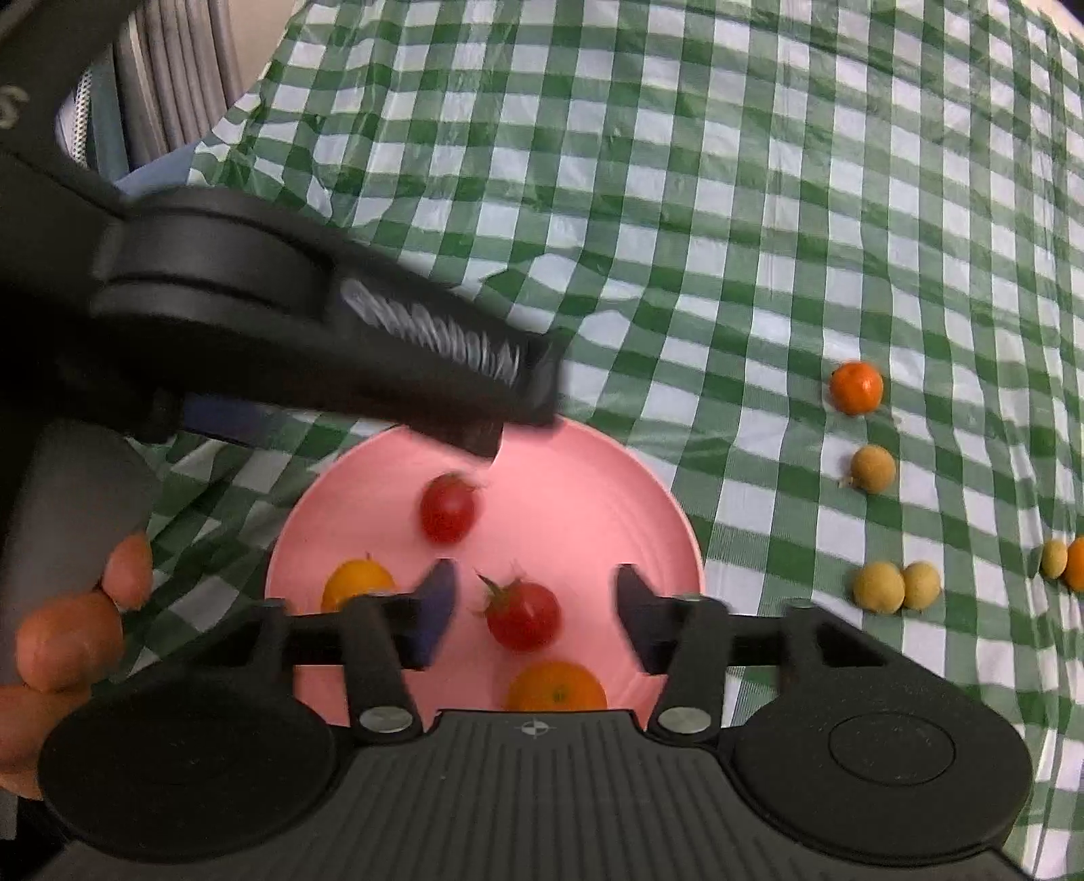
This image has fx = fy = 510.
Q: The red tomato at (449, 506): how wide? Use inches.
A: 1.1 in
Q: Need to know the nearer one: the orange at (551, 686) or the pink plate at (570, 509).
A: The orange
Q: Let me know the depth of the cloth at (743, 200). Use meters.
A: 0.371 m
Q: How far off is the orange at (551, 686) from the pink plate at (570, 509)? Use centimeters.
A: 10.1 cm
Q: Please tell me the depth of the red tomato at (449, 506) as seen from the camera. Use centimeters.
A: 23.6 cm
